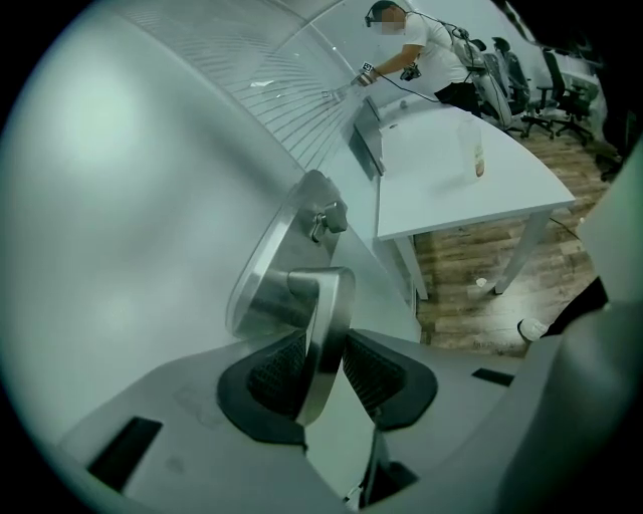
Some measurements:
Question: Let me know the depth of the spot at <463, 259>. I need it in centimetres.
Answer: 83.4 centimeters

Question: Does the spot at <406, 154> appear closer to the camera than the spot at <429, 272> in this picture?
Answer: Yes

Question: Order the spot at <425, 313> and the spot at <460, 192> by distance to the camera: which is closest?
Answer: The spot at <460, 192>

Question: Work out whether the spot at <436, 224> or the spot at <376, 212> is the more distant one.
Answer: The spot at <376, 212>

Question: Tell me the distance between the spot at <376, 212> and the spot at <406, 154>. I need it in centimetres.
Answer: 39.7 centimeters

